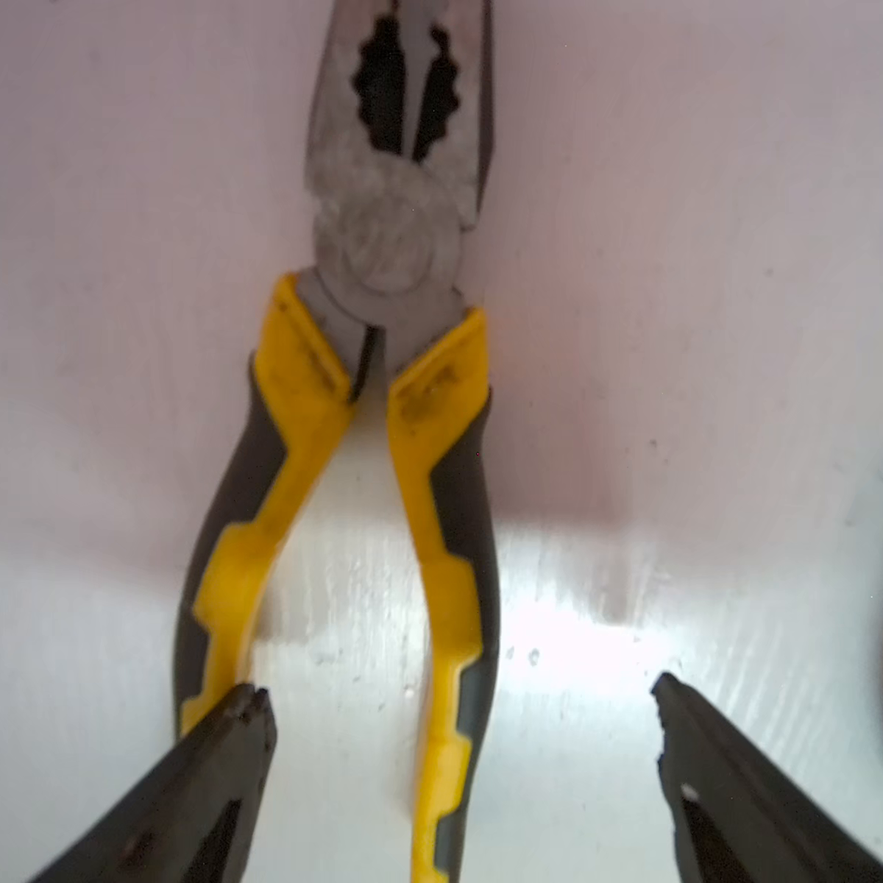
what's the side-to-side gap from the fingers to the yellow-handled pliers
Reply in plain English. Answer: 0.8 centimeters to the left or so.
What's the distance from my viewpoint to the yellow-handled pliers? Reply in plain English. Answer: 7.0 centimeters from the camera.
